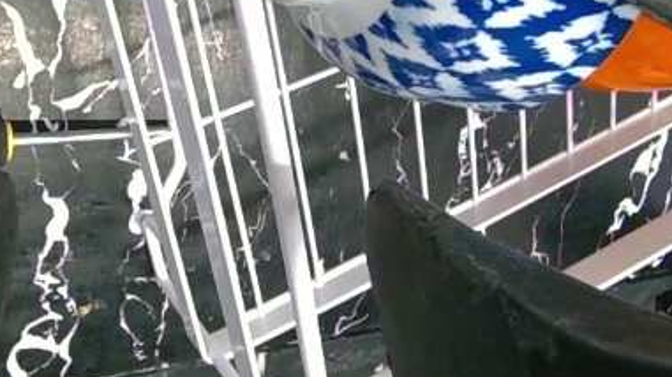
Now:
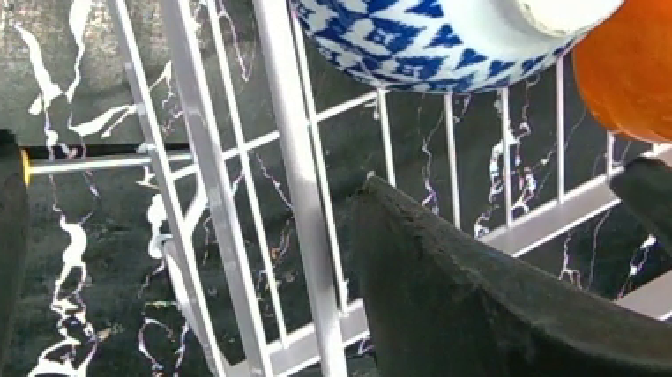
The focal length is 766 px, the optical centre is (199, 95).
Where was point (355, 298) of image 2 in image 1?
[328, 271]
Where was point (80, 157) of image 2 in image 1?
[62, 131]
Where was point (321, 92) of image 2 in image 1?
[295, 70]
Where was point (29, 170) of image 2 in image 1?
[12, 141]
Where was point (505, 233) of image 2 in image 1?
[472, 206]
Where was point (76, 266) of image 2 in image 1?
[59, 241]
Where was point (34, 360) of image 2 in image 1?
[17, 334]
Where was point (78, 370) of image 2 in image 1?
[61, 346]
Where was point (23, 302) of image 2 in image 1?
[7, 275]
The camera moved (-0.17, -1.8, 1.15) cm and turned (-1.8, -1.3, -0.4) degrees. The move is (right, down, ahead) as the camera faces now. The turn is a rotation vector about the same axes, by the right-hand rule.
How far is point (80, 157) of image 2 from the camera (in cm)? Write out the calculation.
In image 1: (62, 131)
Lens distortion: small
Corrected for the turn = (62, 131) rotated by (1.8, 1.3, 0.4) degrees = (80, 106)
Parallax in y = 106 - 157 = -51 px
Pixels from centre = 106 - 95 = 11 px
Depth = (focal length · move down - pixels from centre · move ahead) / parallax = (766 · (-1.8) - 11 · 1.15) / (-51) = (-1378.8 - 12.65) / (-51) = -1391.45 / (-51) = 27.3 cm
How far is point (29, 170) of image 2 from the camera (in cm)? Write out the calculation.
In image 1: (12, 141)
Lens distortion: small
Corrected for the turn = (12, 141) rotated by (1.8, 1.3, 0.4) degrees = (30, 115)
Parallax in y = 115 - 170 = -55 px
Pixels from centre = 115 - 95 = 20 px
Depth = (focal length · move down - pixels from centre · move ahead) / parallax = (766 · (-1.8) - 20 · 1.15) / (-55) = (-1378.8 - 23) / (-55) = -1401.8 / (-55) = 25.5 cm
